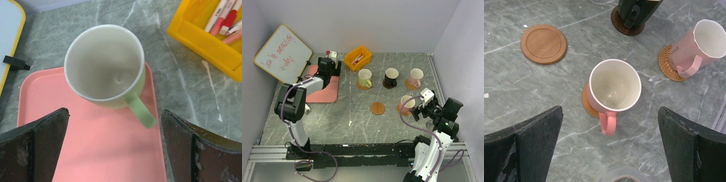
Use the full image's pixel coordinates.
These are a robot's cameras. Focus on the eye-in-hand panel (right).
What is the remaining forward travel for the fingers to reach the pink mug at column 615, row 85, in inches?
5.3 inches.
